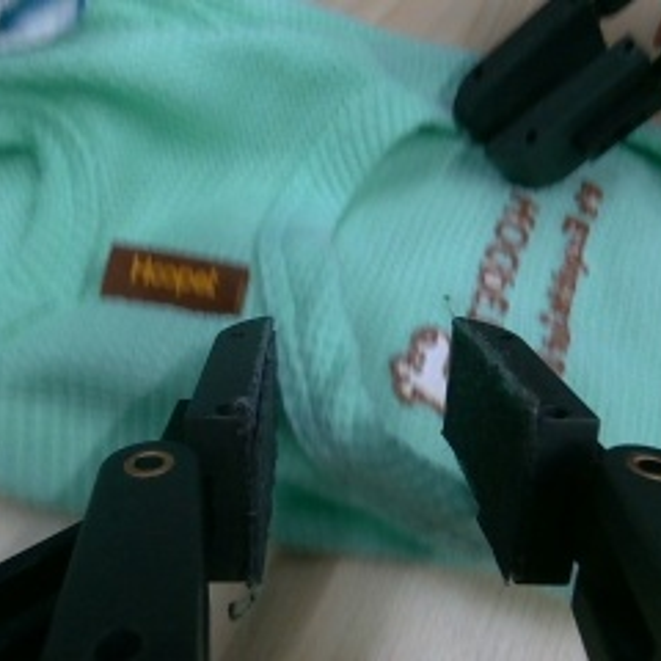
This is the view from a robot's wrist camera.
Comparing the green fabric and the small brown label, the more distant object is the green fabric.
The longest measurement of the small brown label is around 3 centimeters.
